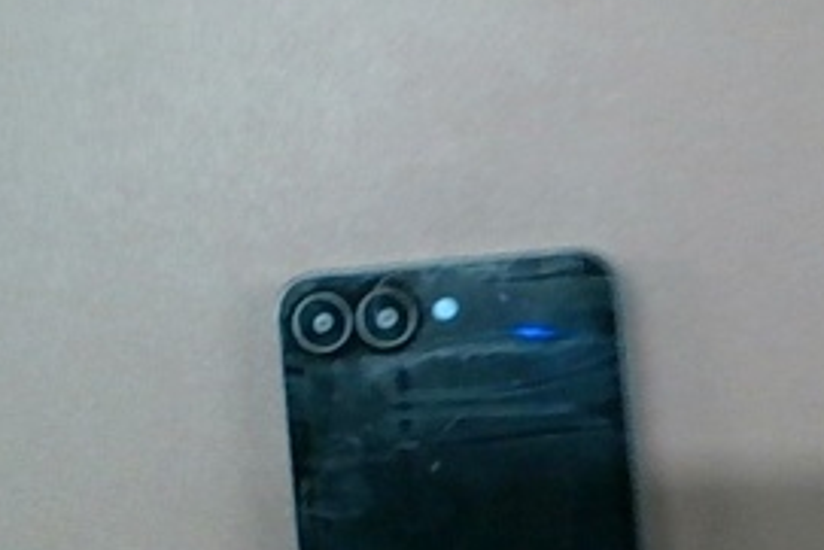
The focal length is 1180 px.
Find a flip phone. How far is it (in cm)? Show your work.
Location: (466, 460)
Edge pixels: (292, 476), (635, 445)
Size in pixels = √((635 - 292)² + (476 - 445)²) = 344 px
Real size ≈ 7.1 cm
Distance from the camera = focal length · real size / size in pixels = 1180 · 7.1 / 344 = 24.4 cm
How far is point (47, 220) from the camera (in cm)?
25.6
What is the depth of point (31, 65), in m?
0.256
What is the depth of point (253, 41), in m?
0.256
